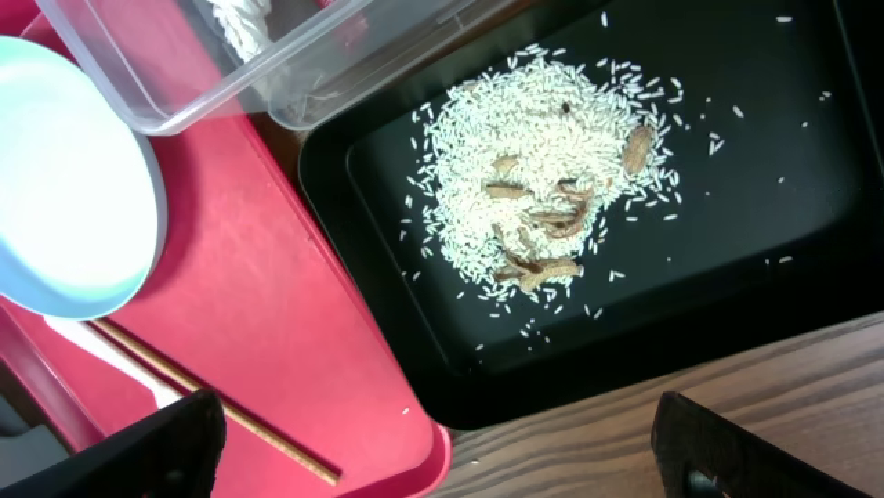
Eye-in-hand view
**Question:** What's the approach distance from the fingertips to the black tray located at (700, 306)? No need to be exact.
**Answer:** About 140 millimeters.

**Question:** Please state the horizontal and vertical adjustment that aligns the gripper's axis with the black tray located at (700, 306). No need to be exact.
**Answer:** Right: 145 millimeters / down: 61 millimeters.

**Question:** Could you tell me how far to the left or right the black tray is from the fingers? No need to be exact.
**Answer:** Right: 145 millimeters.

